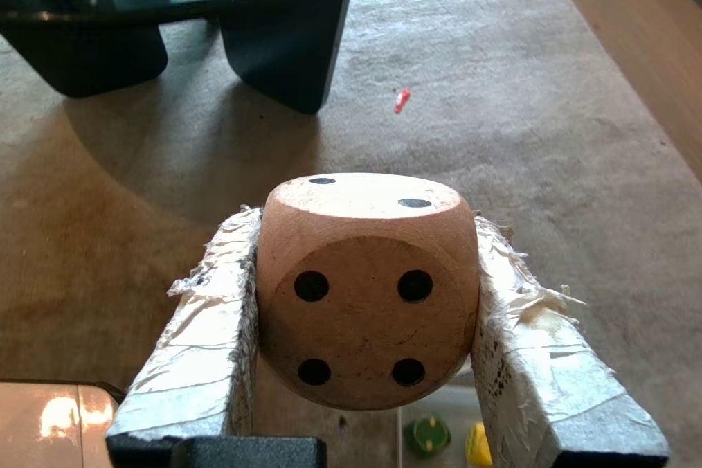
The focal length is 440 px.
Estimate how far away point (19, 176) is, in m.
0.862
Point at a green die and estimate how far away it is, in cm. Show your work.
Location: (428, 435)
Opposite edges: (408, 444), (448, 428)
Apparent span = √((448 - 408)² + (444 - 428)²) = 43 px
Actual span ≈ 5.9 cm
Distance from the camera = focal length × actual span / apparent span = 440 × 5.9 / 43 = 60.4 cm
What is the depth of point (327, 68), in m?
0.794
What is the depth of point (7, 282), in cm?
76.1
